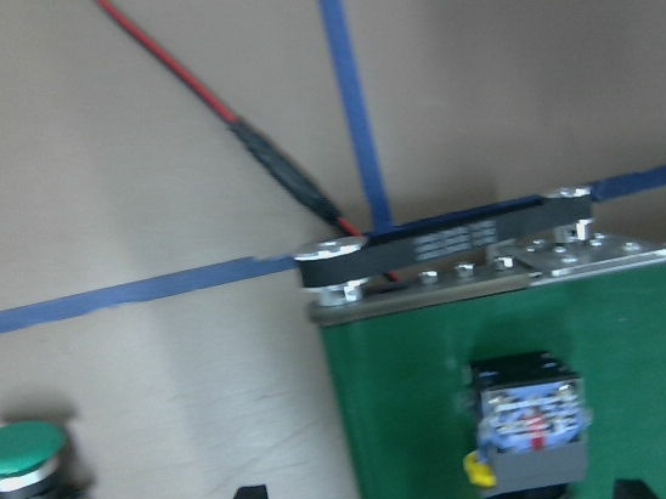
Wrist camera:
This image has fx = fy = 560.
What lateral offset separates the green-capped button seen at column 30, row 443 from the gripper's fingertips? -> 6.9 inches left
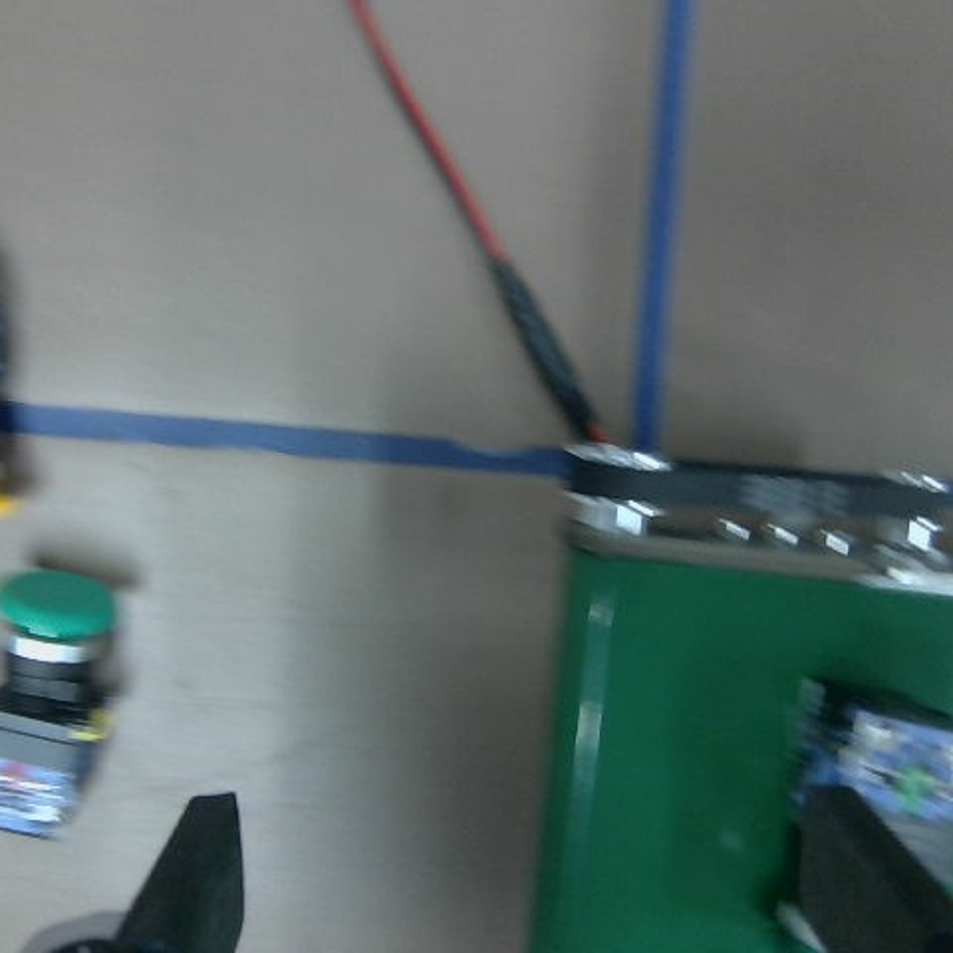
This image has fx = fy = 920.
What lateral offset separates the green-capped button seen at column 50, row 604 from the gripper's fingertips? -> 5.2 inches left
